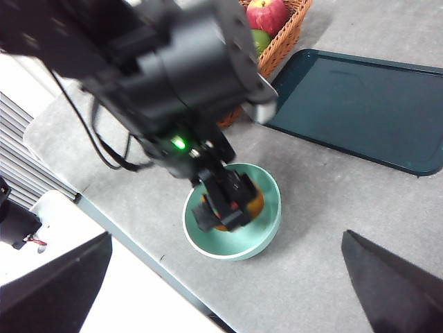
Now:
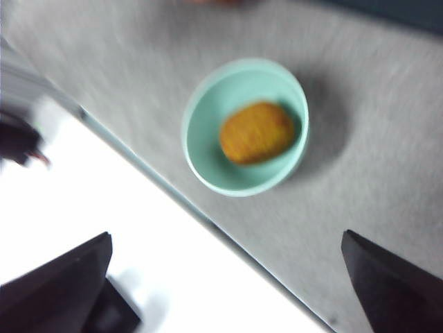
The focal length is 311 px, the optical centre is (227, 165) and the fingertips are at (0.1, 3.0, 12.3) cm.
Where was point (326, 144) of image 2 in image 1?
[293, 228]
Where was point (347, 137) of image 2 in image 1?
[308, 223]
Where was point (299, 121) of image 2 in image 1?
[273, 206]
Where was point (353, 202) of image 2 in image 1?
[315, 273]
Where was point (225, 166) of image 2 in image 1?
[209, 233]
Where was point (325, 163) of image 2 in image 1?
[293, 242]
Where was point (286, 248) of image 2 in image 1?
[262, 316]
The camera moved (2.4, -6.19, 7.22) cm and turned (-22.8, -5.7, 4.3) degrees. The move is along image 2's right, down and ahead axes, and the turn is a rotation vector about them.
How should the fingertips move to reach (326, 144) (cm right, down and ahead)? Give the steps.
In image 1: (293, 228)
Lens distortion: small
Corrected for the turn = (293, 228) rotated by (22.8, 5.7, -4.3) degrees = (327, 96)
Disparity in y = 96 - 144 = -48 px
Pixels from centre = 96 - 165 = -69 px
Depth = (focal length * move down - pixels from centre * move ahead) / disparity = (311 * (-6.19) - (-69) * 7.22) / (-48) = (-1925.09 - (-498.18)) / (-48) = -1426.91 / (-48) = 29.7 cm
Right of the camera = (x - centre x) * depth / focal length = (326 - 227) * 29.7 / 311 = 9.5 cm
Down from the camera = (y - centre y) * depth / focal length = (144 - 165) * 29.7 / 311 = -2.0 cm
Offset = (right, down, depth) - fingertips = (9.5, -2.0, 29.7) - (0.1, 3.0, 12.3) = (9.4, -5.0, 17.4) cm
Would closing now pinch that exact spot? no
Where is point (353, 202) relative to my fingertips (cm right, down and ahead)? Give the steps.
In image 1: (315, 273)
Lens distortion: small
Corrected for the turn = (315, 273) rotated by (22.8, 5.7, -4.3) degrees = (348, 139)
Disparity in y = 139 - 202 = -63 px
Pixels from centre = 139 - 165 = -26 px
Depth = (focal length * move down - pixels from centre * move ahead) / disparity = (311 * (-6.19) - (-26) * 7.22) / (-63) = (-1925.09 - (-187.72)) / (-63) = -1737.37 / (-63) = 27.6 cm
Right of the camera = (x - centre x) * depth / focal length = (353 - 227) * 27.6 / 311 = 11.2 cm
Down from the camera = (y - centre y) * depth / focal length = (202 - 165) * 27.6 / 311 = 3.3 cm
Offset = (right, down, depth) - fingertips = (11.2, 3.3, 27.6) - (0.1, 3.0, 12.3) = (11.1, 0.3, 15.3) cm
Would closing now pinch that exact spot? no
